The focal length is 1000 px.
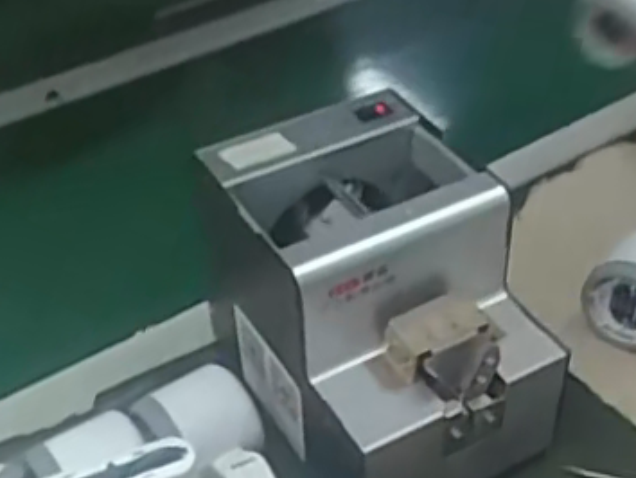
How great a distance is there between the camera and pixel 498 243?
0.51 meters

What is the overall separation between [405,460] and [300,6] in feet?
2.21

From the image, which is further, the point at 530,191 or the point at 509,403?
the point at 530,191

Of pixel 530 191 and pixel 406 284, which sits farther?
pixel 530 191

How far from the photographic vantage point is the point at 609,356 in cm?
60.3

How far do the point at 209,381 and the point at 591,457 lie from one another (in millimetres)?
216

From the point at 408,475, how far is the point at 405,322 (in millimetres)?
76

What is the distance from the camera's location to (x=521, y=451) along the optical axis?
0.53m

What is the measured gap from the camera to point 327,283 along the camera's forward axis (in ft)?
1.54

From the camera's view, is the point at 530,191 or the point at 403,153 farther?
the point at 530,191

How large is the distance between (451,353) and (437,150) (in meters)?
0.13

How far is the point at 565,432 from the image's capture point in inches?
21.93

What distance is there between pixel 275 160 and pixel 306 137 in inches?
1.34

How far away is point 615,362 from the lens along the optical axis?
600 mm

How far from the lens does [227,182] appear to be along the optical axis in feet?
1.70

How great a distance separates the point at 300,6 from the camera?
105.0 cm

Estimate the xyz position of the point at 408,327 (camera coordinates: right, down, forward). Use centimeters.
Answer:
(4.4, 4.3, 48.4)

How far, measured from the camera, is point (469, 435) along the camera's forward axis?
495 millimetres

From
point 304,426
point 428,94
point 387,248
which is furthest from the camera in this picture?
point 428,94

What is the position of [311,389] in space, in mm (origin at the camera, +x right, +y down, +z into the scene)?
(-3, 75, 494)

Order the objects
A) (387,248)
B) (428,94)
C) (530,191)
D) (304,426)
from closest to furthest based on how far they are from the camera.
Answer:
(387,248)
(304,426)
(530,191)
(428,94)

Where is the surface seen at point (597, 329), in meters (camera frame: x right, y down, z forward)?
(0.178, 0.058, 0.626)

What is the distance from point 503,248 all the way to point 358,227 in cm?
7.8
